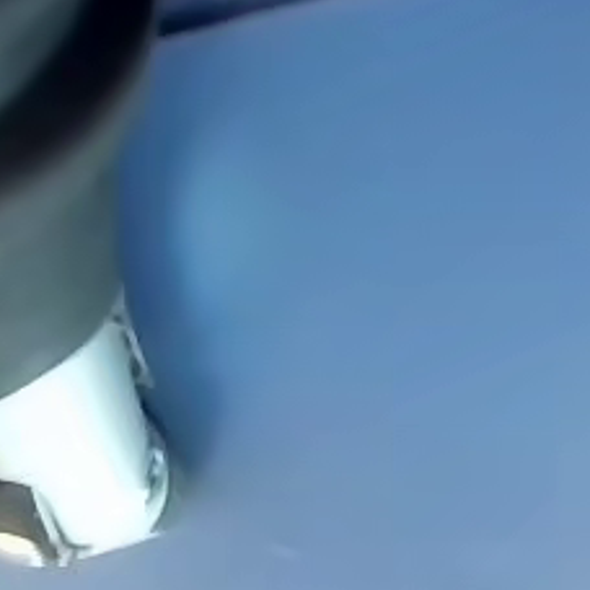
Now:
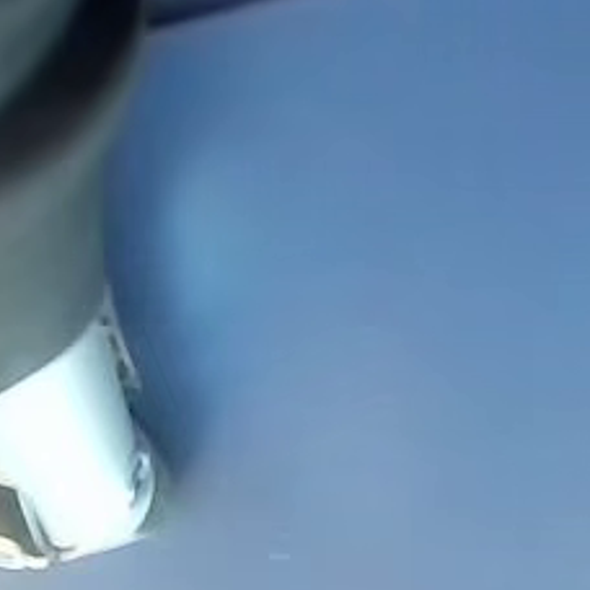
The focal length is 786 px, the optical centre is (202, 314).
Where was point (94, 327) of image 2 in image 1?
moved
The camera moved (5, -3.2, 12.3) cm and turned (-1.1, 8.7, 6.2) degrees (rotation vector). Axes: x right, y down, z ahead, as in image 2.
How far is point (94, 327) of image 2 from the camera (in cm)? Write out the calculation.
Match in image 1: it moved, so can't triangulate
Depth by eye ~ 7.9 cm
